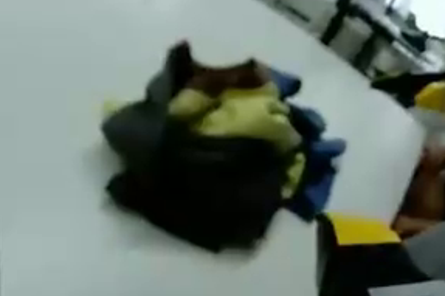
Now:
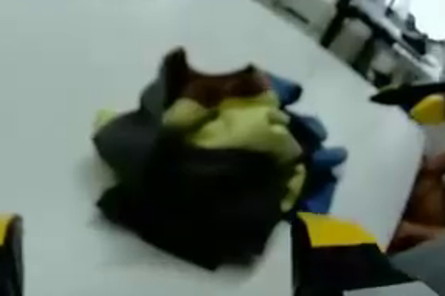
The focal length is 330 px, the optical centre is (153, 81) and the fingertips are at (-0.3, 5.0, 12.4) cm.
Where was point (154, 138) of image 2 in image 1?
[160, 127]
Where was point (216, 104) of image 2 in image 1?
[219, 95]
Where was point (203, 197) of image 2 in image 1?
[208, 182]
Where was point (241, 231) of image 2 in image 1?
[243, 216]
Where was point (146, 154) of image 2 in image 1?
[153, 142]
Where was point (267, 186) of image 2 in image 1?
[268, 174]
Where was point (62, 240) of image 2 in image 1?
[69, 226]
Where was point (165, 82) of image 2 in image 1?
[170, 74]
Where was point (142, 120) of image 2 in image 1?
[149, 110]
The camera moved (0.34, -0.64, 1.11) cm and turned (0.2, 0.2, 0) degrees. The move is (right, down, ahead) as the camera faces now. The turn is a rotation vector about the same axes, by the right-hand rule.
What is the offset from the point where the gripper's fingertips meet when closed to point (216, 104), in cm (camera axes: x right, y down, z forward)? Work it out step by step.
Same point in image 1: (219, 95)
Lens distortion: small
With the camera's turn undone = (219, 95) rotated by (-0.2, -0.2, 0) degrees = (218, 96)
Parallax in y = 96 - 104 = -8 px, too small to triangulate
Depth by eye ≈ 27.0 cm
Right of the camera = (x - centre x) × depth / focal length = (216 - 153) × 27.0 / 330 = 5.2 cm
Down from the camera = (y - centre y) × depth / focal length = (104 - 81) × 27.0 / 330 = 1.9 cm
Offset = (right, down, depth) - fingertips = (5.2, 1.9, 27.0) - (-0.3, 5.0, 12.4) = (5.5, -3.1, 14.6) cm
If I closed now, would that point be between the fingertips? no
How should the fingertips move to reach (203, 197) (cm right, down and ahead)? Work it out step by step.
Same point in image 1: (208, 182)
Lens distortion: too large to triangulate
Depth by eye ≈ 21.0 cm
Right of the camera ≈ 3.4 cm
Down from the camera ≈ 7.8 cm
Offset = (right, down, depth) - fingertips = (3.4, 7.8, 21.0) - (-0.3, 5.0, 12.4) = (3.7, 2.8, 8.6) cm
If I closed now, would that point be between the fingertips? no
